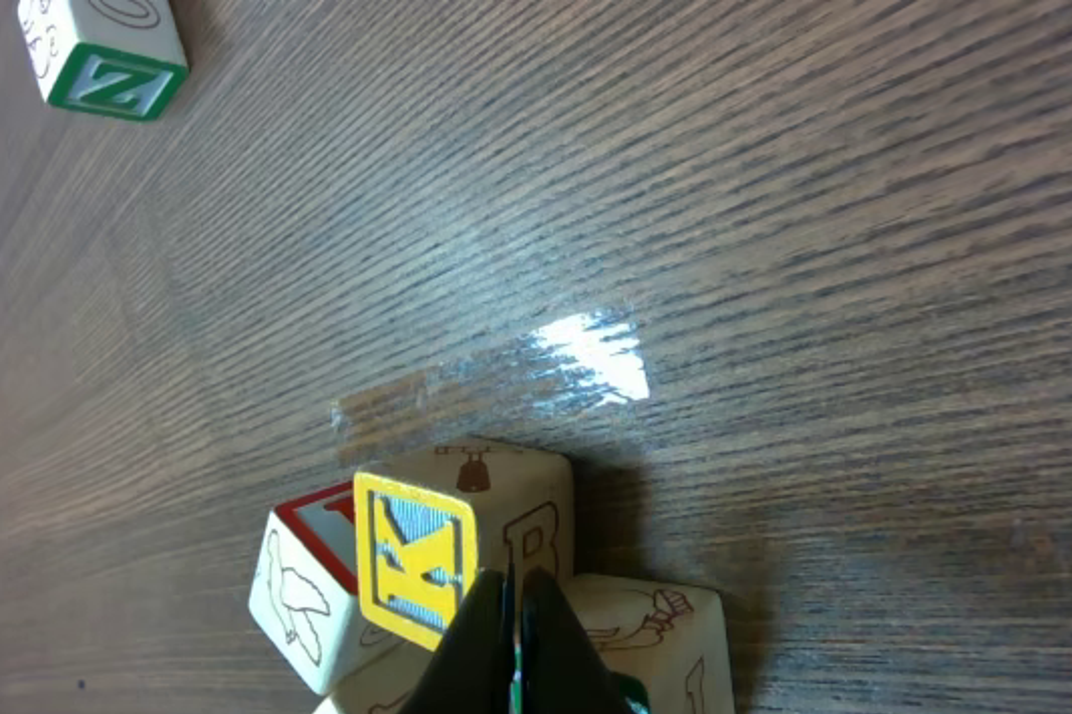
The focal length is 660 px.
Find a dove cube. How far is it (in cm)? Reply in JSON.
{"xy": [328, 640], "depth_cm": 13.1}
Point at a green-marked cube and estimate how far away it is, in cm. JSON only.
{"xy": [109, 63], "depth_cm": 17.6}
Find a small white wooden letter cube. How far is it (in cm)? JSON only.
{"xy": [650, 622], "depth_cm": 10.3}
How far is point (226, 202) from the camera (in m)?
0.187
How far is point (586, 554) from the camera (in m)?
0.127
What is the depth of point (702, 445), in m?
0.111
